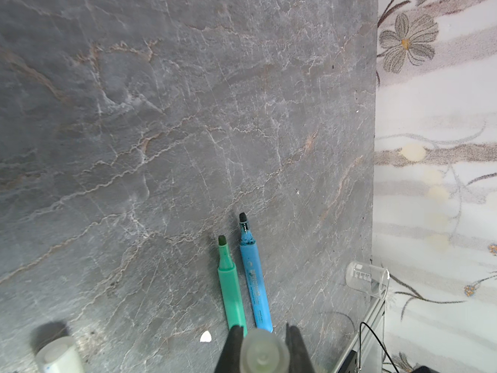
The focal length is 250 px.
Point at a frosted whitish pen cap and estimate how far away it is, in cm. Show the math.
Pixel: (263, 350)
Edges: (239, 367), (288, 371)
Span in pixels = √((288 - 239)² + (371 - 367)²) = 49 px
Actual span ≈ 1.4 cm
Distance from the camera = focal length × actual span / span in pixels = 250 × 1.4 / 49 = 7.1 cm
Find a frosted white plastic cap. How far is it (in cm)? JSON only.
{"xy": [58, 358], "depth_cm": 11.6}
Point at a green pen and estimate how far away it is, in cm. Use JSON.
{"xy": [226, 266], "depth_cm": 19.5}
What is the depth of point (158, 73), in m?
0.152
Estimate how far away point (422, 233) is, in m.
0.555
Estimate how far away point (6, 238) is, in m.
0.108
